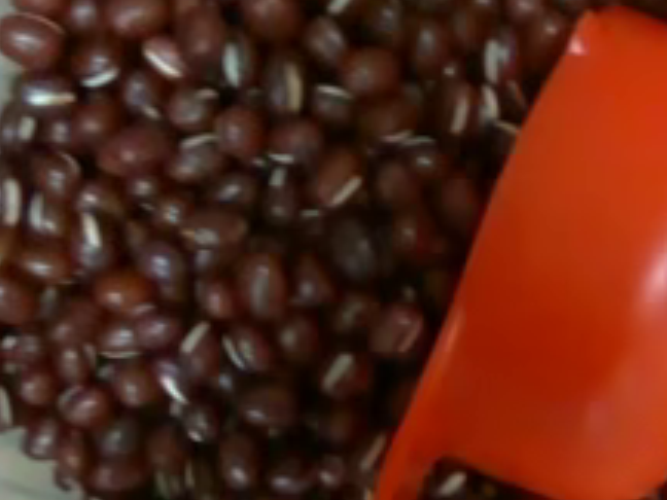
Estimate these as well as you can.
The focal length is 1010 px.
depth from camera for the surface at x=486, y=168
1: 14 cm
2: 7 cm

1: 14 cm

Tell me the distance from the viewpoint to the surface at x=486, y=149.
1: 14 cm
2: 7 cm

1: 14 cm

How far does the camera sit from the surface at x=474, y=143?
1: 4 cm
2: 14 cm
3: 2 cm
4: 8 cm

2: 14 cm

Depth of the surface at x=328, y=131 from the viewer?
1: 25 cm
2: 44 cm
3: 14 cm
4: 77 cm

3: 14 cm

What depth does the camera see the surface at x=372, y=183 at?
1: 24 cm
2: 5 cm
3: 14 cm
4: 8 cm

3: 14 cm

